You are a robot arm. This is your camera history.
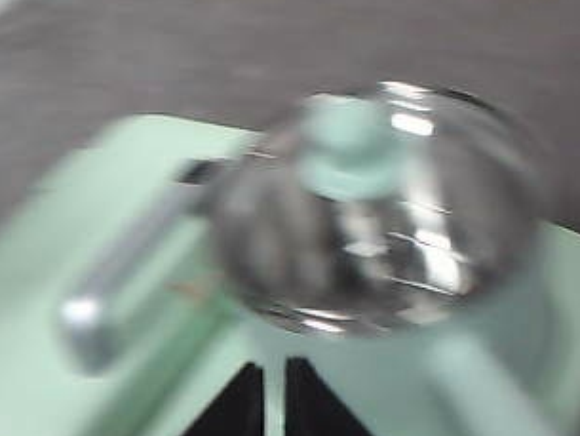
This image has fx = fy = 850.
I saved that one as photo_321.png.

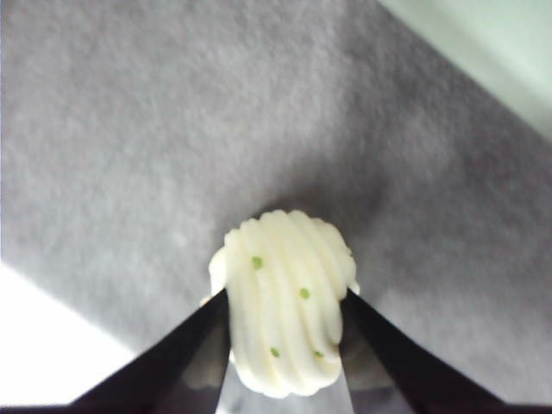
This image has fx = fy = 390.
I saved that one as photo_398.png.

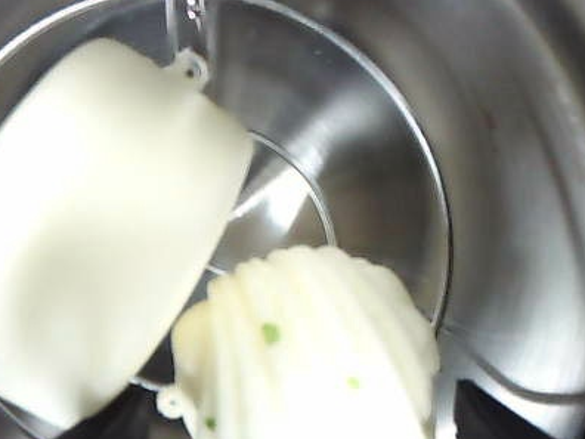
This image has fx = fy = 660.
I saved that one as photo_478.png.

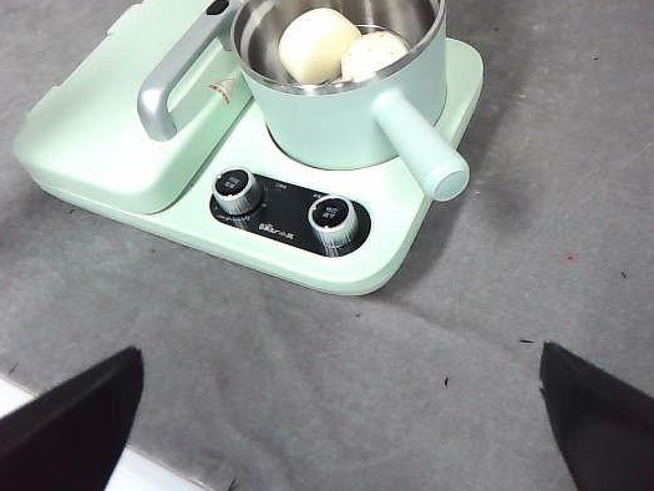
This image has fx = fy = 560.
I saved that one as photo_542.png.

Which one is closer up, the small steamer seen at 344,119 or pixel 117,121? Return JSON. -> {"result": "small steamer seen at 344,119"}
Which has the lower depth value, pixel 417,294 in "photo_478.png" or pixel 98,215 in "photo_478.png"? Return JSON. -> {"result": "pixel 98,215 in \"photo_478.png\""}
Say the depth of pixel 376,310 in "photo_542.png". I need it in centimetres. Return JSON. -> {"result_cm": 42.6}
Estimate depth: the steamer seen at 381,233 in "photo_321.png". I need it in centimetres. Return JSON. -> {"result_cm": 40.5}
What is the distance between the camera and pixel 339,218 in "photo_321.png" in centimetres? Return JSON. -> {"result_cm": 41.3}
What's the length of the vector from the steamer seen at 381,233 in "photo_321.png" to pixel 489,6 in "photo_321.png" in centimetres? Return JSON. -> {"result_cm": 43.1}
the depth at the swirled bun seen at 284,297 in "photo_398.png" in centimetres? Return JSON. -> {"result_cm": 10.5}
